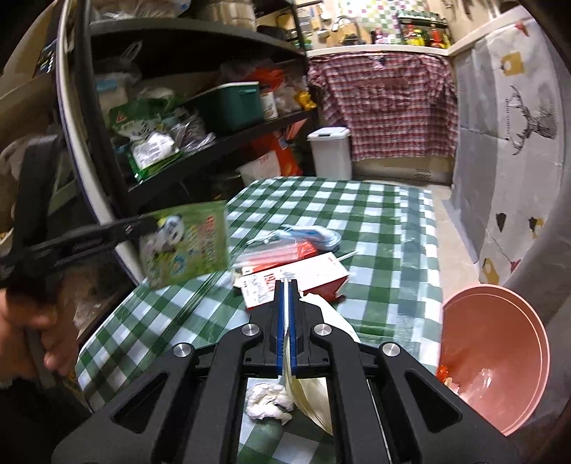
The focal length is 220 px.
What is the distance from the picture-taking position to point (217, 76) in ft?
2.446

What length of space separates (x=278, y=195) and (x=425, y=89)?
101.7cm

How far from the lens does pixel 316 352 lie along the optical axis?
0.233 feet

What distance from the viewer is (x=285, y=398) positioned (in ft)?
0.500

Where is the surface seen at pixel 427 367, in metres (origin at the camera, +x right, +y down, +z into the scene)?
(0.141, 0.133, 0.153)

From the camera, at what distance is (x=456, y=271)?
0.586 meters

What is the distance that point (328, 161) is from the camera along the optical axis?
3.518ft

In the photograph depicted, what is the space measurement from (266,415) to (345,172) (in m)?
1.129

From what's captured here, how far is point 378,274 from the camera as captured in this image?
0.907ft

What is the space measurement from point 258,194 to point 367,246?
332 millimetres

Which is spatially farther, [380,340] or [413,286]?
[413,286]

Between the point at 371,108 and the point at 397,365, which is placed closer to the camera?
the point at 397,365

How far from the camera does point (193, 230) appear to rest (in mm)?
248

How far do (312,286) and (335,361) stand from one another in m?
0.170

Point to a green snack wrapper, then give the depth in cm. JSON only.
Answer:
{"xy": [185, 246], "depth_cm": 24.4}

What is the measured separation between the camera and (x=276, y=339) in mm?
77

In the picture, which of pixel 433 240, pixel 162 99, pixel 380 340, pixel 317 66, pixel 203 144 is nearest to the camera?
pixel 380 340

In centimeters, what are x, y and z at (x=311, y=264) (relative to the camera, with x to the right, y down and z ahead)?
(3.1, 3.7, 26.1)
